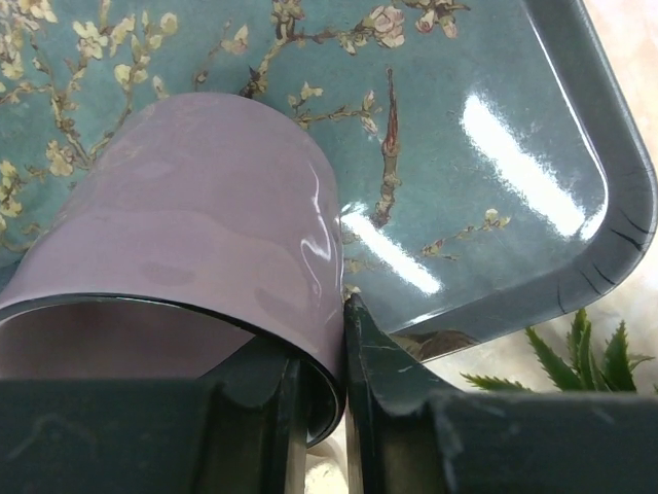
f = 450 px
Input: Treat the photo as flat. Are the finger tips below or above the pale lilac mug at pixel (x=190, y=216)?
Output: Below
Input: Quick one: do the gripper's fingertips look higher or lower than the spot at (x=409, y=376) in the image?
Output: Higher
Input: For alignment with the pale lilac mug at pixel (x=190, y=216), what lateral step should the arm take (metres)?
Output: Left by 0.030 m
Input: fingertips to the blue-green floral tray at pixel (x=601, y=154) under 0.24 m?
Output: Yes
